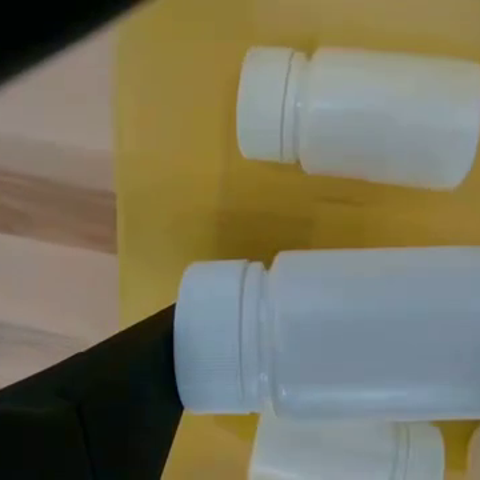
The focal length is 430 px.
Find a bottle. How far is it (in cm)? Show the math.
Position in the image: (370, 114)
Endpoints: (353, 177), (367, 51)
Size in pixels = sqrt((367 - 353)^2 + (177 - 51)^2) = 127 px
True size ≈ 3.7 cm
Depth = focal length * true size / size in pixels = 430 * 3.7 / 127 = 12.5 cm
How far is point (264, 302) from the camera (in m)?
0.09
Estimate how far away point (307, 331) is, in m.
0.09
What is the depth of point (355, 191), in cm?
16.6
